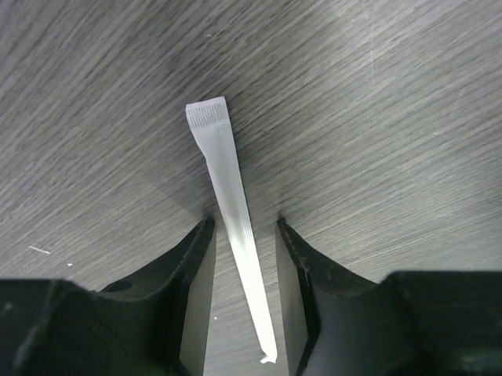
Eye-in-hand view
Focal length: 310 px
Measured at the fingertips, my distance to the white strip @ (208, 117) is 0.061 m.
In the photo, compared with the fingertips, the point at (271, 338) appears lower.
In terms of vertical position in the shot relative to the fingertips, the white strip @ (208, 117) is further up.
